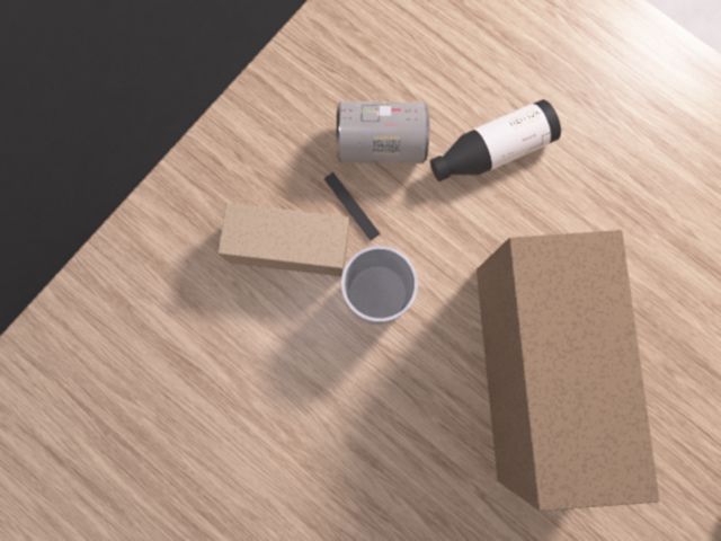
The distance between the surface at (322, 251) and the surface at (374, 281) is 9 cm.
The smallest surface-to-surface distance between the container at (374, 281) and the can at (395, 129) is 12 cm.
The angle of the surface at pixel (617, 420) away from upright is 90 deg.
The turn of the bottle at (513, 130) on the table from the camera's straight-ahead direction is 64 deg.
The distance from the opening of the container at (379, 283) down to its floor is 9 cm.
